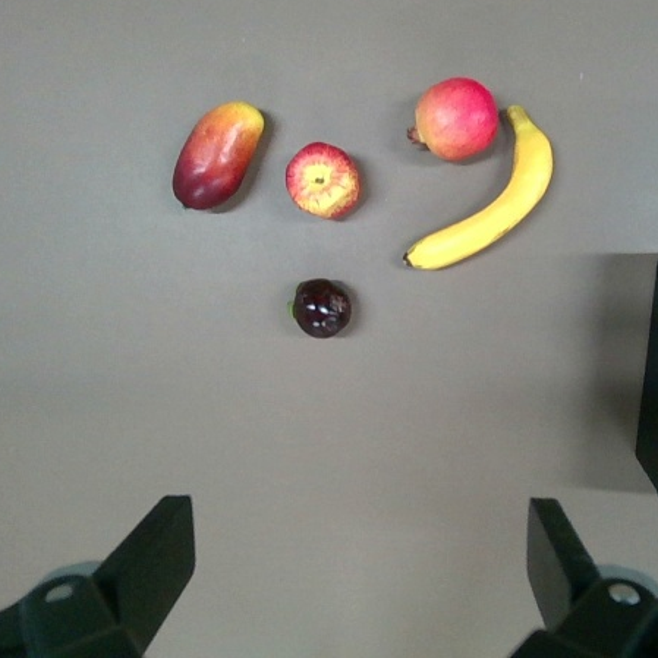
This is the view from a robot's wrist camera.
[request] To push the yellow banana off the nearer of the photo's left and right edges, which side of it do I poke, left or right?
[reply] left
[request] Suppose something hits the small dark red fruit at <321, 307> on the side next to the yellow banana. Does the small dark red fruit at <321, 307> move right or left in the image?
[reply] left
